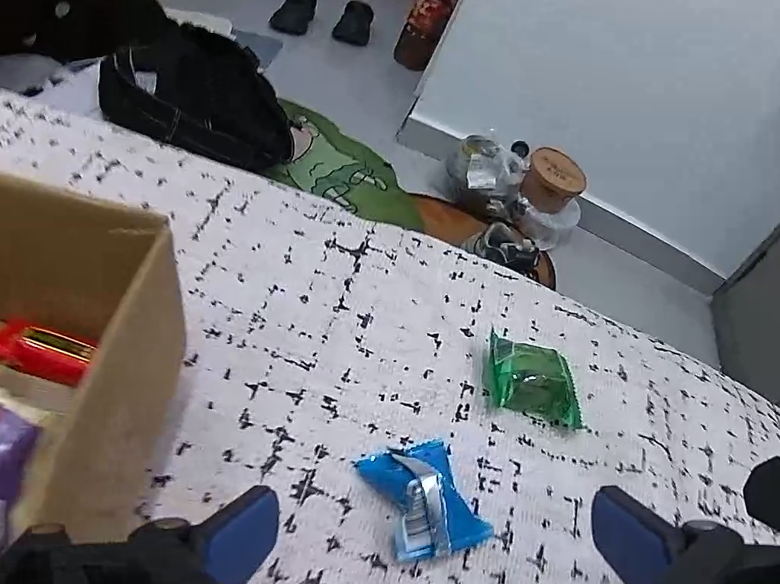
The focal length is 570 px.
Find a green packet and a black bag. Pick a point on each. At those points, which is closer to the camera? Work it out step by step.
Green packet: pixel (526, 377), depth ~ 30.5 cm
Black bag: pixel (191, 88), depth ~ 84.3 cm
Compare the depths: 30.5 < 84.3
Answer: green packet
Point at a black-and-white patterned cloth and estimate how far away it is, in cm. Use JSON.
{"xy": [340, 333], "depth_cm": 31.2}
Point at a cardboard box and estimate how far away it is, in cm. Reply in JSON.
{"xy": [85, 267], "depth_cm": 21.0}
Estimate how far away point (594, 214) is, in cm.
132.8
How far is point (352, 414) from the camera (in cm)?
28.5
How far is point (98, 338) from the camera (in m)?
0.24
